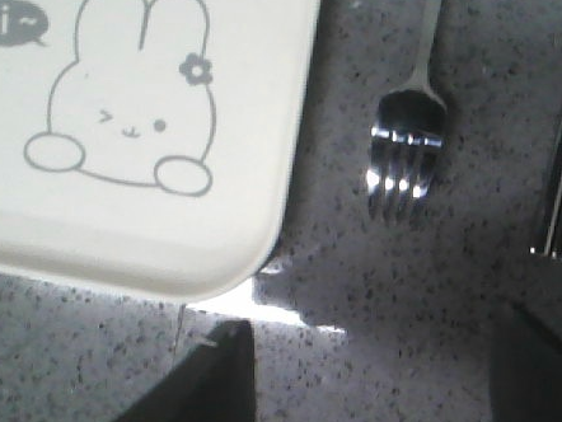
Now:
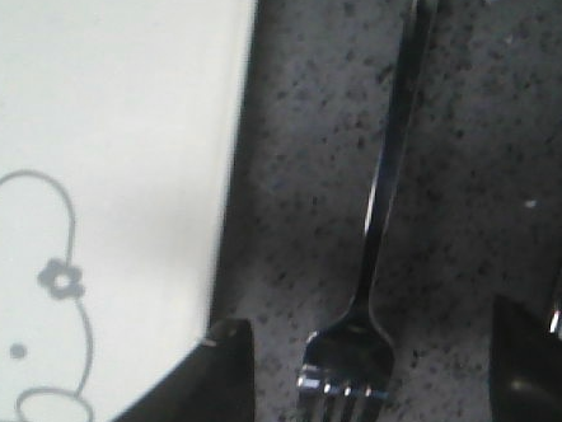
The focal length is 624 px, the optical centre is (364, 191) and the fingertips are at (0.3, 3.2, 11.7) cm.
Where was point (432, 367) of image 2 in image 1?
[475, 150]
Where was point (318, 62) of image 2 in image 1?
out of view
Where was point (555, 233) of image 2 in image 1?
out of view
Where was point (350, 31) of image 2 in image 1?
out of view
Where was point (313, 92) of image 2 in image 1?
out of view
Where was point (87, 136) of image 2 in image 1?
out of view
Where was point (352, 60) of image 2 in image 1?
out of view
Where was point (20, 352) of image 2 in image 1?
[161, 127]
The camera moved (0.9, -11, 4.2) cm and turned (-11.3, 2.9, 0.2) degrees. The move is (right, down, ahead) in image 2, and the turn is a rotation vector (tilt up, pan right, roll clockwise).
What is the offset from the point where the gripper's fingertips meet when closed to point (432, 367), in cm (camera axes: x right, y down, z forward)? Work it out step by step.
Match in image 1: (475, 150)
Lens distortion: small
Without the rotation = (475, 150) rotated by (11.3, -2.9, -0.2) degrees = (445, 24)
Shift in y = 24 − 367 = -343 px
Pixels from centre = 24 − 191 = -167 px
Depth = (focal length × move down − pixels from centre × move ahead) / shift = (624 × (-11) − (-167) × 4.2) / (-343) = (-6864 − (-701.4)) / (-343) = -6162.6 / (-343) = 18.0 cm
Right of the camera = (x − centre x) × depth / focal length = (432 − 364) × 18.0 / 624 = 2.0 cm
Down from the camera = (y − centre y) × depth / focal length = (367 − 191) × 18.0 / 624 = 5.1 cm
From the fingertips = (right, down, depth) − fingertips = (2.0, 5.1, 18.0) − (0.3, 3.2, 11.7) = (1.7, 1.9, 6.3) cm
Between the fingers? no
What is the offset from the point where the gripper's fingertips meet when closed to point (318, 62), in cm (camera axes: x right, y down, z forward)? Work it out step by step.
Match in image 1: out of view, so can't triangulate
Estimated depth ≈ 16.2 cm
Right of the camera = (x − centre x) × depth / focal length = (318 − 364) × 16.2 / 624 = -1.2 cm
Down from the camera = (y − centre y) × depth / focal length = (62 − 191) × 16.2 / 624 = -3.3 cm
From the fingertips = (right, down, depth) − fingertips = (-1.2, -3.3, 16.2) − (0.3, 3.2, 11.7) = (-1.5, -6.5, 4.5) cm
Between the fingers? no
